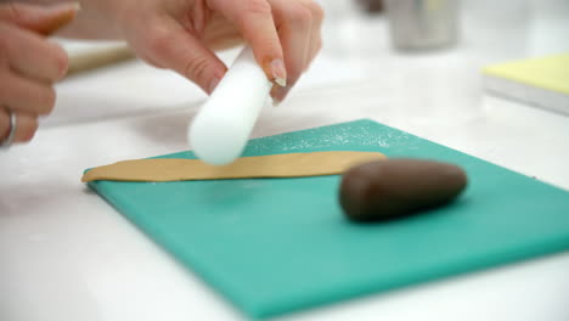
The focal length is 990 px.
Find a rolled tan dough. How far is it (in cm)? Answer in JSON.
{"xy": [232, 169], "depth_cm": 67.6}
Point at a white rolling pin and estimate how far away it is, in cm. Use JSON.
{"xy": [230, 112], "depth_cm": 62.8}
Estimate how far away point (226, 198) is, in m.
0.63
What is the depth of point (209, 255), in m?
0.55
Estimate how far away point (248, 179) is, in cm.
65.9
